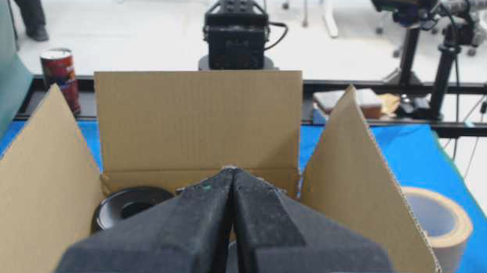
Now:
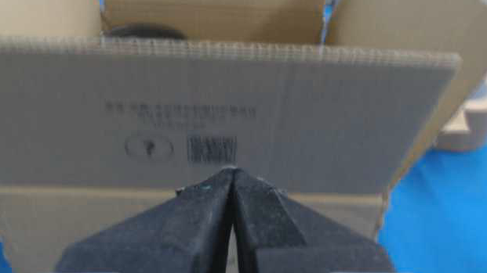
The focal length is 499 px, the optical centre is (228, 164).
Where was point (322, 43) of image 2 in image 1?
[300, 190]
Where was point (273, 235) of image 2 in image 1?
on the gripper
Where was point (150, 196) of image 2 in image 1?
out of view
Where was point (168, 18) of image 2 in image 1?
[160, 179]
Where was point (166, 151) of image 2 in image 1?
out of view
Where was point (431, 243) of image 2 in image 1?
out of view
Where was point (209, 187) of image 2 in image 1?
on the gripper
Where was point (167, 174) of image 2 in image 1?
out of view
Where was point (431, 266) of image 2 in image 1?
out of view
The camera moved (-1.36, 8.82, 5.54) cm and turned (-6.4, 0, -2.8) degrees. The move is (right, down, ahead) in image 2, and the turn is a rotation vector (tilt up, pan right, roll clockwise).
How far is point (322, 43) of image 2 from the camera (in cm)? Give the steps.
Match in image 1: (300, 190)
Lens distortion: small
Without the rotation = (300, 190) rotated by (6.4, 0, 2.8) degrees = (300, 138)
Shift in y = 138 − 43 = 95 px
Pixels from centre = 138 − 164 = -26 px
Depth = (focal length × move down − pixels from centre × move ahead) ÷ shift = (499 × 8.82 − (-26) × 5.54) ÷ 95 = (4401.18 − (-144.04)) ÷ 95 = 4545.22 ÷ 95 = 47.8 cm
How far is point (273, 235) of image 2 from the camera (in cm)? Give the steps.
Match in image 1: it moves with the camera, so can't triangulate
Depth by eye ≈ 8.8 cm
